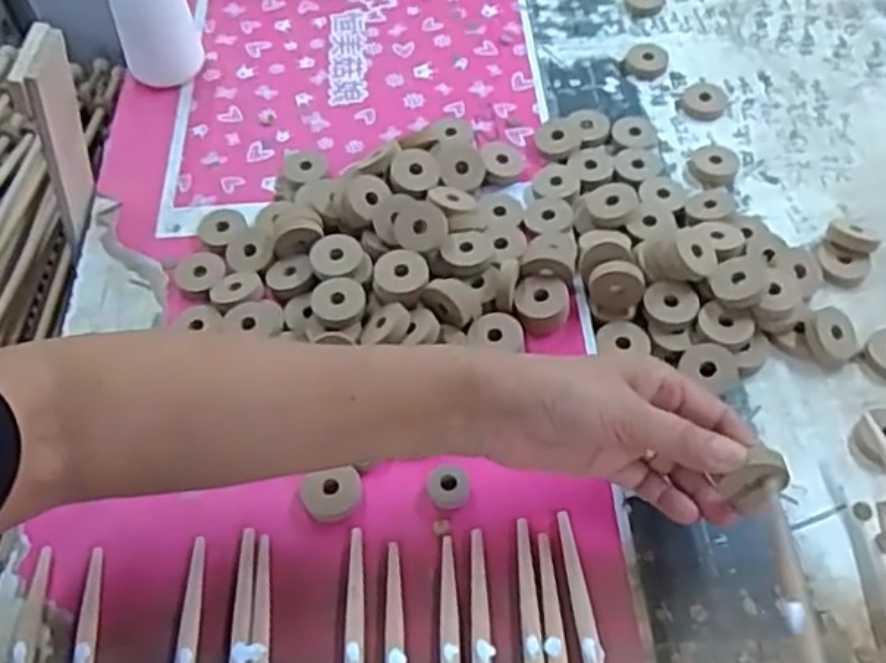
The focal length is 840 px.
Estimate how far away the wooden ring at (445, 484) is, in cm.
49.5
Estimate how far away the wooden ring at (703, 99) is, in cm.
68.3
